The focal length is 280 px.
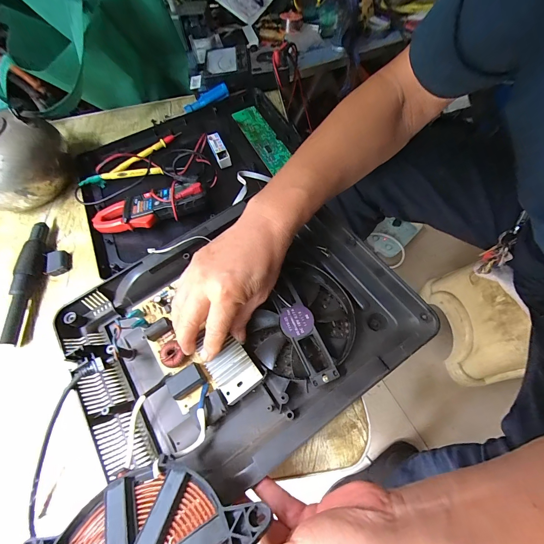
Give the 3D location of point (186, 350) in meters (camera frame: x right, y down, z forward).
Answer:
(-0.092, 0.085, 0.305)

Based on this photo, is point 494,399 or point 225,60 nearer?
point 225,60

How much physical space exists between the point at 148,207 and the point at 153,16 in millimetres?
395

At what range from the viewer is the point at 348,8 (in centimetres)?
61.1

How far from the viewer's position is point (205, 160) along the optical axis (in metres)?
0.465

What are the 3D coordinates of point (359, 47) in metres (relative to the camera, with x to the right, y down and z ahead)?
(0.212, -0.547, 0.691)

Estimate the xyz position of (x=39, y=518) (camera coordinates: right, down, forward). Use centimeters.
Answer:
(-23.5, 24.9, 28.7)

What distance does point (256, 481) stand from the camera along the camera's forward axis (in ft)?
0.826

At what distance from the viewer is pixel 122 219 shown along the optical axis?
0.412m

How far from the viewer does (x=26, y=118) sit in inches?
16.88

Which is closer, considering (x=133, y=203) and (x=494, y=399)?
(x=133, y=203)

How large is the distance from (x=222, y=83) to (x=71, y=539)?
0.637 m

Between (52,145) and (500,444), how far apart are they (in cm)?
74.0

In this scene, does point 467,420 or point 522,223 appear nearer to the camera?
point 522,223

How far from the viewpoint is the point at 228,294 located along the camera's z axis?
255mm

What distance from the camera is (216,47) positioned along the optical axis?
59.2cm

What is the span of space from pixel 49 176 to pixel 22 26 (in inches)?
11.46

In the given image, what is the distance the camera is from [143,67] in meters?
0.569

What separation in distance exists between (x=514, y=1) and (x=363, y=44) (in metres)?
0.594

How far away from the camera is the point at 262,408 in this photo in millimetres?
307

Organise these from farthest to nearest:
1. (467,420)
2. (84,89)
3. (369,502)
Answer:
(467,420) > (84,89) > (369,502)

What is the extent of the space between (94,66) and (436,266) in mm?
966

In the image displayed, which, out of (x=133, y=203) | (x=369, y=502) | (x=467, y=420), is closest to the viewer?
(x=369, y=502)
